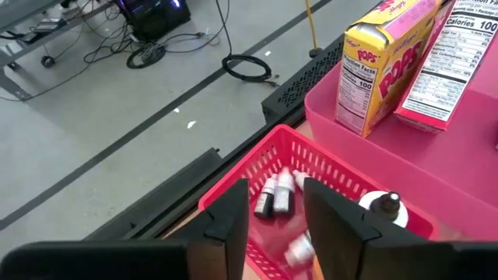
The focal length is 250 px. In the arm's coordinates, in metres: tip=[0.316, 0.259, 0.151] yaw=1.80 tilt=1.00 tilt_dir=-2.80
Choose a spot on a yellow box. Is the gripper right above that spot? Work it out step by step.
Yellow box: pixel (386, 37)
Spot straight below the gripper: (290, 258)
Gap right in the image ≈ 0.089 m
Gap up in the image ≈ 0.125 m
Image right, in the arm's axes = (cos(yaw), sin(yaw)) = (cos(1.80), sin(1.80)) = (-0.227, 0.974)
Image up, in the arm's axes = (-sin(yaw), cos(yaw)) = (-0.974, -0.227)
Move = gap right · image right + gap up · image up = 0.089 · (-0.227, 0.974) + 0.125 · (-0.974, -0.227) = (-0.142, 0.058) m
Target = tip + move = (0.316, 0.259) + (-0.142, 0.058) = (0.174, 0.317) m
Length of the move = √((-0.142)² + 0.058²) = 0.153 m
Lined up (within 0.02 m)? 0.153 ≥ 0.02, so no
